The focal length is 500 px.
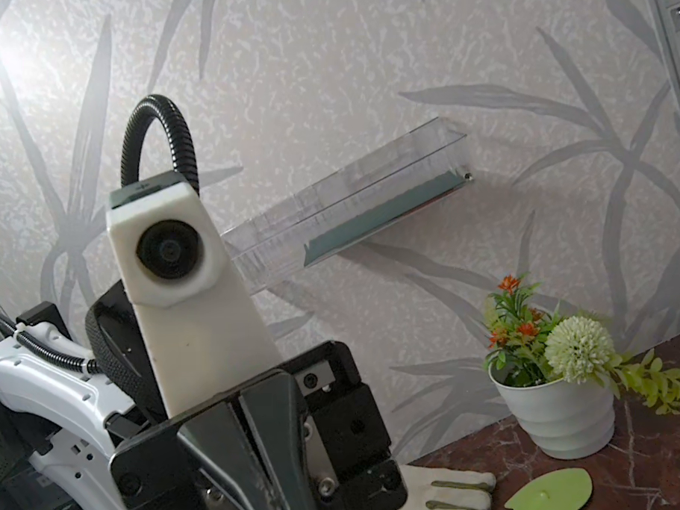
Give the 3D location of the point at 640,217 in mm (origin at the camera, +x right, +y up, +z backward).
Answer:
(431, 46, -749)

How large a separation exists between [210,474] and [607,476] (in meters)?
0.541

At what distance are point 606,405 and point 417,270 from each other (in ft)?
0.999

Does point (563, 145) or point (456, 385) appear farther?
point (456, 385)

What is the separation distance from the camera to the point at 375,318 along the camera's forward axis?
30.78 inches

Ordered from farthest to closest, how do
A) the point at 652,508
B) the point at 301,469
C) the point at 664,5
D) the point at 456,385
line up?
the point at 456,385 > the point at 664,5 > the point at 652,508 > the point at 301,469

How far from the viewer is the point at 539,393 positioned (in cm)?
55.1

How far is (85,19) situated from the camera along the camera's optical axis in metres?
0.703

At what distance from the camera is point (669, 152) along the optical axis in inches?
28.83

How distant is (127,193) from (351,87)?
0.580 m

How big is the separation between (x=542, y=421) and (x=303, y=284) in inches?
14.89

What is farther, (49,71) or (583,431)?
(49,71)

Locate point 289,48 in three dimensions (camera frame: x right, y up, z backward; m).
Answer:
(-0.070, 0.253, -0.710)

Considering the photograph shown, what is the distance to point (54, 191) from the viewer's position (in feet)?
2.449

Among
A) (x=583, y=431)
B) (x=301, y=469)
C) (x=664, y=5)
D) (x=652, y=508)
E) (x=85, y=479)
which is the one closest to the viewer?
(x=301, y=469)

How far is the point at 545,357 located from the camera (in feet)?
1.826

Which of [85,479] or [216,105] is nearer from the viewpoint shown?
[85,479]

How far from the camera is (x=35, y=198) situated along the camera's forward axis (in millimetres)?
748

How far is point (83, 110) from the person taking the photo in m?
0.724

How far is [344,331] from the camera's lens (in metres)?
0.787

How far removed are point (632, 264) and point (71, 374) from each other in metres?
0.751

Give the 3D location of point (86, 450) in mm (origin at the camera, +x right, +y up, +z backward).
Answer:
(-235, -170, -444)

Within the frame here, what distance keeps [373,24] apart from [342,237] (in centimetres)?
27.0
